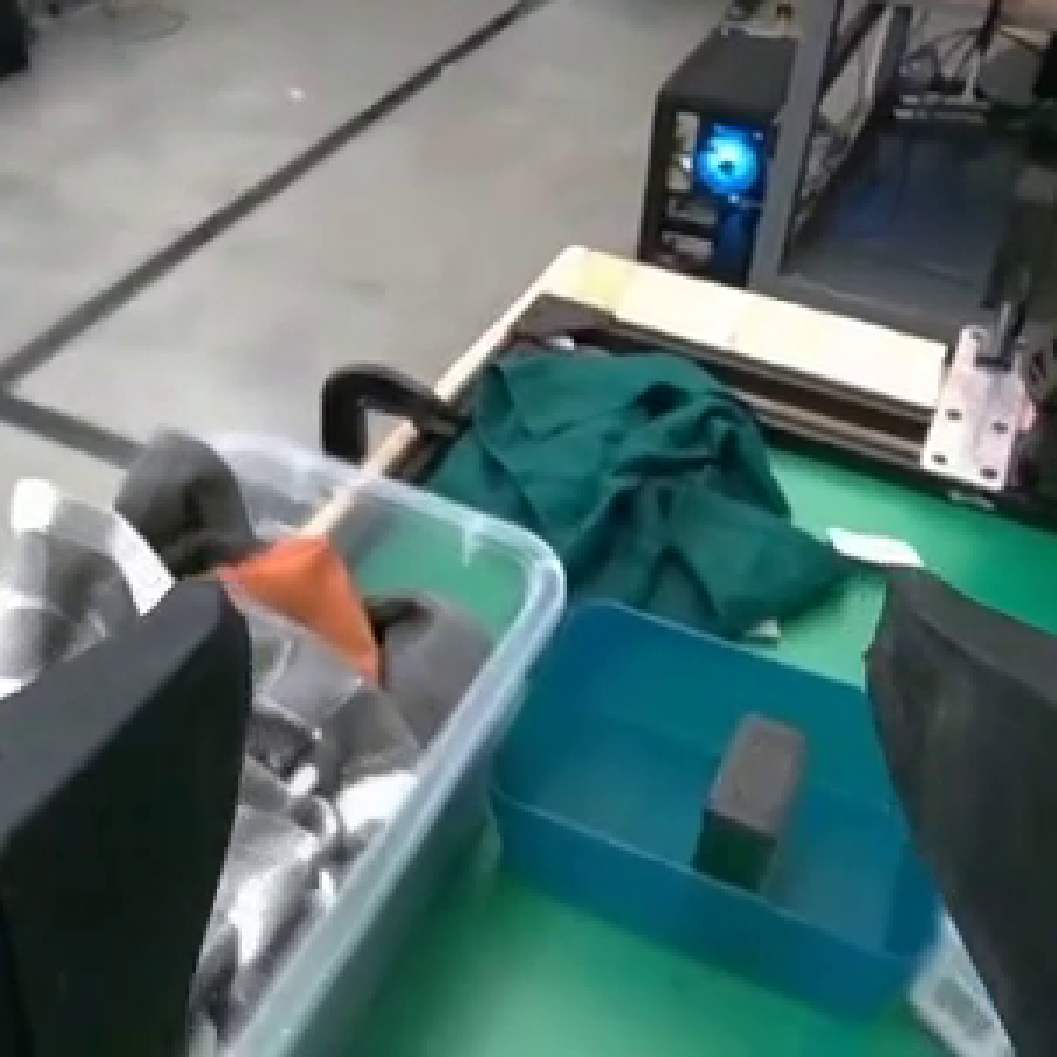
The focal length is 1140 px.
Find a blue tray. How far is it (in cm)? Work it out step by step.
Location: (645, 691)
Edge pixels: (674, 948), (787, 669)
Size in pixels = sqrt((787 - 674)**2 + (948 - 669)**2) = 301 px
Physical size ~ 13.6 cm
Distance from the camera = focal length * physical size / size in pixels = 1140 * 13.6 / 301 = 51.5 cm
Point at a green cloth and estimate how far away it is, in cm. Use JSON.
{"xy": [607, 456], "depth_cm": 68.3}
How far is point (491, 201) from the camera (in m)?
2.977
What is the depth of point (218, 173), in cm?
309.6
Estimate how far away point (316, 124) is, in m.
3.367
